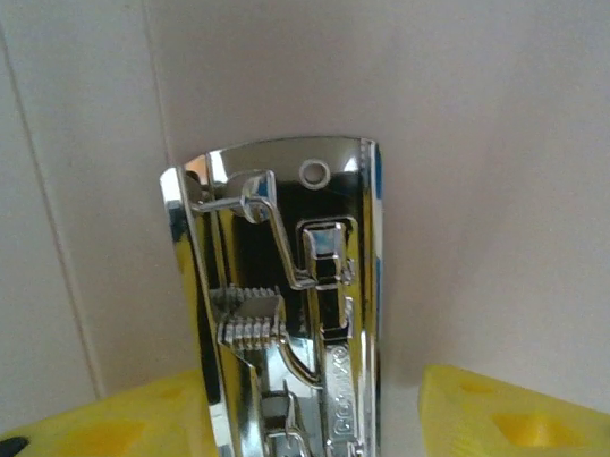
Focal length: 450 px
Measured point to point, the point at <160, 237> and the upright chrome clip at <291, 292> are 1 inch apart.
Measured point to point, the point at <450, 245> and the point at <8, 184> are 3 inches apart.
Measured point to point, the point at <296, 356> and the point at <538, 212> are 2 inches apart.
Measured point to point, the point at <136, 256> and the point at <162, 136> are 1 inch apart.
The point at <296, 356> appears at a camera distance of 3 inches.
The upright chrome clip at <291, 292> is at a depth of 3 inches.
